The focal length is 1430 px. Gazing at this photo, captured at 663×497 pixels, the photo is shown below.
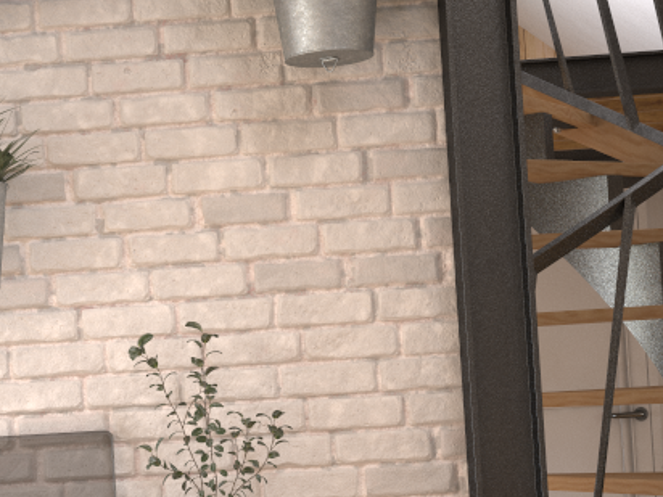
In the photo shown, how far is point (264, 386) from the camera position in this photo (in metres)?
2.90

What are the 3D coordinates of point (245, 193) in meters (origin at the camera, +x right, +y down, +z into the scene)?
(-0.18, -0.11, 2.92)

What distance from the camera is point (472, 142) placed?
2917 millimetres

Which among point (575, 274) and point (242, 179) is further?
point (575, 274)

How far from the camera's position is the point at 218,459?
9.45 ft

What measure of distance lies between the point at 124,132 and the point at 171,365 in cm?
49

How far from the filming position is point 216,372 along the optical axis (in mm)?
2892

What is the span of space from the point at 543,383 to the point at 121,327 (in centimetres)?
509

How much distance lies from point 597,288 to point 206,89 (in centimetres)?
204

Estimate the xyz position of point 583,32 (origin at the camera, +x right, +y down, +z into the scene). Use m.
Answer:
(1.22, -1.05, 7.28)

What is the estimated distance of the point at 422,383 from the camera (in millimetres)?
2920

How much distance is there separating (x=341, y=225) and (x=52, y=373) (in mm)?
664

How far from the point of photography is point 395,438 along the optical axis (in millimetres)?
2910

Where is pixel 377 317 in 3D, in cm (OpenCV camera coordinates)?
(9, 14, 292)

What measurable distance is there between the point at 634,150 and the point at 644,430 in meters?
2.96

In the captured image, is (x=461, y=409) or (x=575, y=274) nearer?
(x=461, y=409)

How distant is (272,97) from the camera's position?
2936mm

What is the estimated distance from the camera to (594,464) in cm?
770

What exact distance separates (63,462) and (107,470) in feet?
0.30

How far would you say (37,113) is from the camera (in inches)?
114
